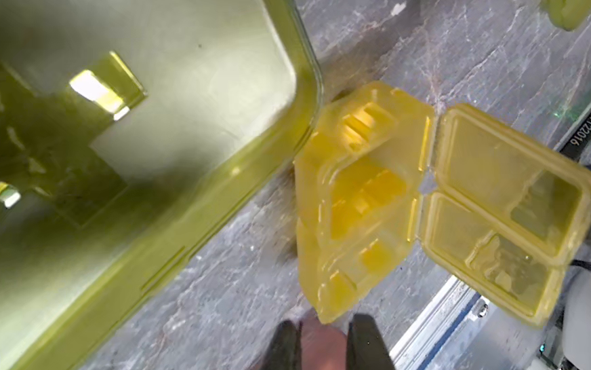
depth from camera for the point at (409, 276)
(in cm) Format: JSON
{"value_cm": 22.3}
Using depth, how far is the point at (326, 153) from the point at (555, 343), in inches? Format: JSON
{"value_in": 31.3}
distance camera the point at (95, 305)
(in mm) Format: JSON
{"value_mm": 104}
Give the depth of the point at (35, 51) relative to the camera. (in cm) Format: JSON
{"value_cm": 6.9}
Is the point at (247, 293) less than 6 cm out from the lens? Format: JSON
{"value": false}
